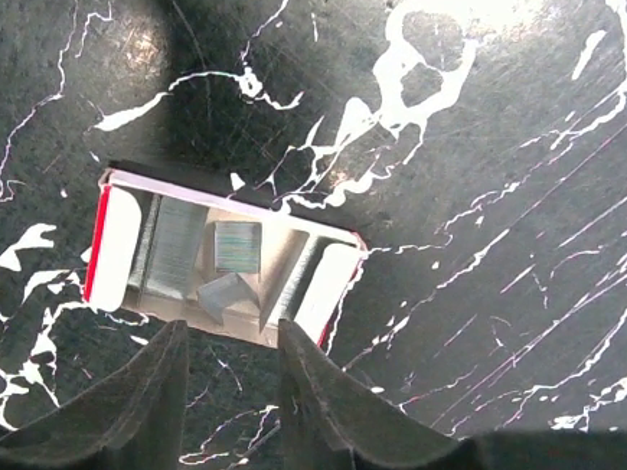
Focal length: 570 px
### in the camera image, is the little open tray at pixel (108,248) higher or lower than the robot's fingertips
higher

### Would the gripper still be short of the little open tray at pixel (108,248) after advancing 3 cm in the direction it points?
no

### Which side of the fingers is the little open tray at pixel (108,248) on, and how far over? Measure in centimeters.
left 3.2 cm

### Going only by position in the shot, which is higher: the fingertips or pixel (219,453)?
the fingertips

